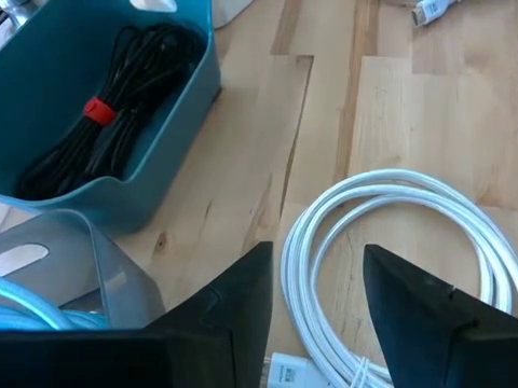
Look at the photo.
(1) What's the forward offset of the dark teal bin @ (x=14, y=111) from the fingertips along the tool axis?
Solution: 0.181 m
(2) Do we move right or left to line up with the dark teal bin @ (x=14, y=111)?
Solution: left
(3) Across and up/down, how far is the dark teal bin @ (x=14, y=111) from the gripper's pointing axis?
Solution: 0.225 m to the left and 0.026 m up
